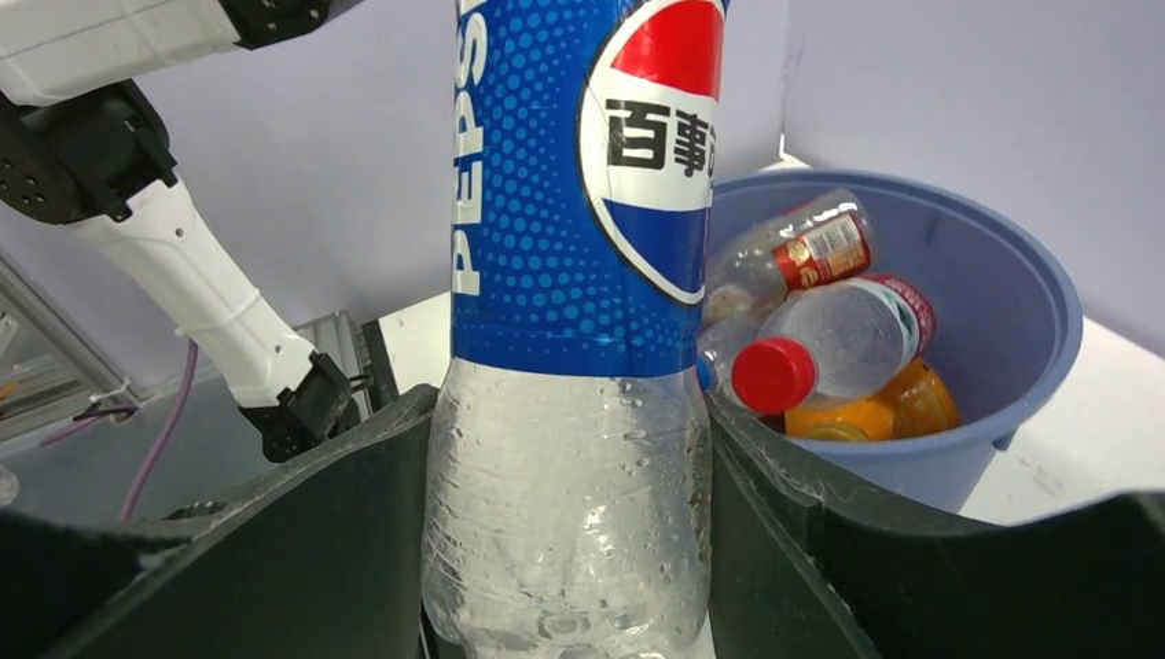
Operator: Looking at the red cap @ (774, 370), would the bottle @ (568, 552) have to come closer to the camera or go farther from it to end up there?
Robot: farther
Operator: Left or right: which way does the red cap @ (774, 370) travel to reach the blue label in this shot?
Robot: left
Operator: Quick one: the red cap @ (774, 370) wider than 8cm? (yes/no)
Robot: no
